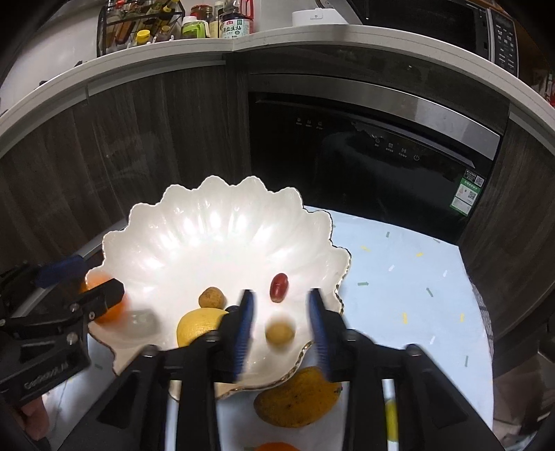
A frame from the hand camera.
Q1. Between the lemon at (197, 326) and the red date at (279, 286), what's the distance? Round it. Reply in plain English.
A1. Straight-line distance, the lemon at (197, 326) to the red date at (279, 286): 4in.

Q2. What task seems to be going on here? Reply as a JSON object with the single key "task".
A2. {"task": "moving fruit into or out of a white bowl"}

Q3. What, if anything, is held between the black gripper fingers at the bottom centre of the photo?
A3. Nothing that can be seen.

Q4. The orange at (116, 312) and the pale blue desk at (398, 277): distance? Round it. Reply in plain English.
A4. The real-world distance between the orange at (116, 312) and the pale blue desk at (398, 277) is approximately 13in.

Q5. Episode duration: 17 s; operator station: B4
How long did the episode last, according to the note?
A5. The episode lasted 17 s.

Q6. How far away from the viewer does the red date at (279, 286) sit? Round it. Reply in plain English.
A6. The distance between the lens and the red date at (279, 286) is 9in.

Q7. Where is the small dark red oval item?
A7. The small dark red oval item is in the white scalloped bowl.

